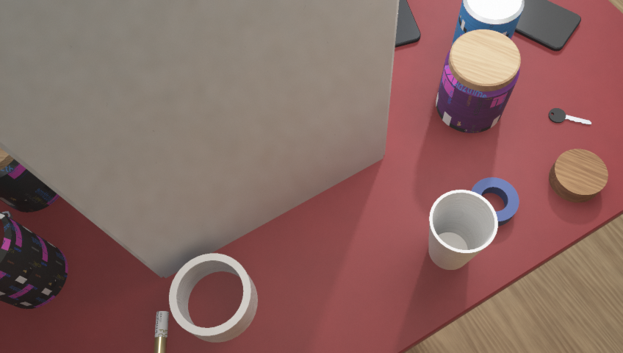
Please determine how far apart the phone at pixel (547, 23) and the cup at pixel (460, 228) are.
Approximately 343 mm.
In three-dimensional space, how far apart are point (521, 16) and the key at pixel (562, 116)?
Approximately 165 mm.
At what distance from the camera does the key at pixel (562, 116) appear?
Approximately 745 mm.
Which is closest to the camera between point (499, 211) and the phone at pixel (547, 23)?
Point (499, 211).
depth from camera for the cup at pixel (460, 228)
Approximately 673 mm.
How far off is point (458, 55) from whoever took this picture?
Approximately 667 mm.
